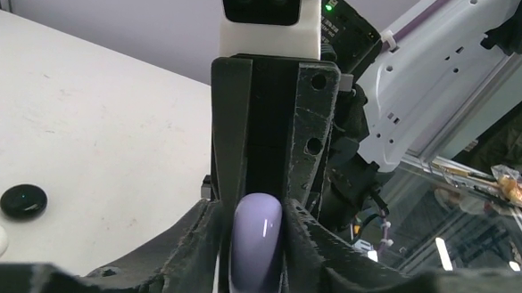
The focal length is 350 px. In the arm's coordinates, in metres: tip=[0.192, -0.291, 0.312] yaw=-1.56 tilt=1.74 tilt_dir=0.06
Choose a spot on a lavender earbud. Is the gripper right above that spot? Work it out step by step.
Lavender earbud: at (255, 256)
Spot straight below the gripper: (249, 206)
Gap right in the picture ≈ 0.001 m
Gap up in the picture ≈ -0.028 m
Picture right, in the arm's axes = (cos(yaw), sin(yaw)) = (cos(-1.56), sin(-1.56)) = (0.011, -1.000)
Picture up, in the arm's axes = (-sin(yaw), cos(yaw)) = (1.000, 0.011)
Move = gap right · picture right + gap up · picture up = 0.001 · (0.011, -1.000) + (-0.028) · (1.000, 0.011) = (-0.028, -0.001) m
New position = tip + move = (0.192, -0.291) + (-0.028, -0.001) = (0.164, -0.292) m
Length of the move = √((-0.028)² + (-0.001)²) = 0.028 m
Lined up (within 0.02 m)? 0.028 ≥ 0.02, so no
